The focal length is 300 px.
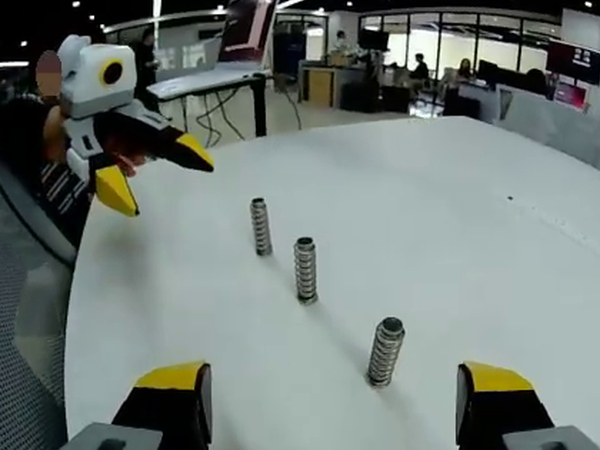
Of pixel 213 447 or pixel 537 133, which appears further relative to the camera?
pixel 537 133

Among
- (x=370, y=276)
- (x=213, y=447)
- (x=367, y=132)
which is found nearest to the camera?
(x=213, y=447)

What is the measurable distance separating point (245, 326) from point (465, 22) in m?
6.400

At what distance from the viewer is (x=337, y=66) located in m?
4.815

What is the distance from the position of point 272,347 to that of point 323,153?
0.440 metres

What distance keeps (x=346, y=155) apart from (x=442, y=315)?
0.406 meters

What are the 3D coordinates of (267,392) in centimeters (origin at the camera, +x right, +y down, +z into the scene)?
(-2.2, 10.5, 17.0)

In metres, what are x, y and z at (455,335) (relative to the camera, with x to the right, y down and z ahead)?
(0.116, 0.083, 0.196)

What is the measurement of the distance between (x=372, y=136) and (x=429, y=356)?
59.9 cm

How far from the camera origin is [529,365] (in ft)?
0.516

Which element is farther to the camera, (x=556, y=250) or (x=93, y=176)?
(x=556, y=250)

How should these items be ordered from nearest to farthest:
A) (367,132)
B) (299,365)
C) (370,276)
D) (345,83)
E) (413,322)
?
(299,365) → (413,322) → (370,276) → (367,132) → (345,83)

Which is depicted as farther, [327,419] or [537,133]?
[537,133]

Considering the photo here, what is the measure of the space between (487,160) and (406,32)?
19.910ft

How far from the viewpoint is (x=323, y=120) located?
4043mm

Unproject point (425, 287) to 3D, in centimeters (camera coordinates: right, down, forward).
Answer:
(10.9, 5.4, 24.4)

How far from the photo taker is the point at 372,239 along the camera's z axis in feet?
1.033

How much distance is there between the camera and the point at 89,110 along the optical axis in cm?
22.2

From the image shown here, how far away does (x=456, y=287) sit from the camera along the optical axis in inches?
9.46

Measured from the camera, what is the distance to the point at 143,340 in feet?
0.674

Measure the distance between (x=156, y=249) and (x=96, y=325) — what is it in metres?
0.118

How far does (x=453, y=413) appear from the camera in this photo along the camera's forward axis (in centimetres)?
14.1

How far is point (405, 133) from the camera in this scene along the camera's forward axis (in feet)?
2.379
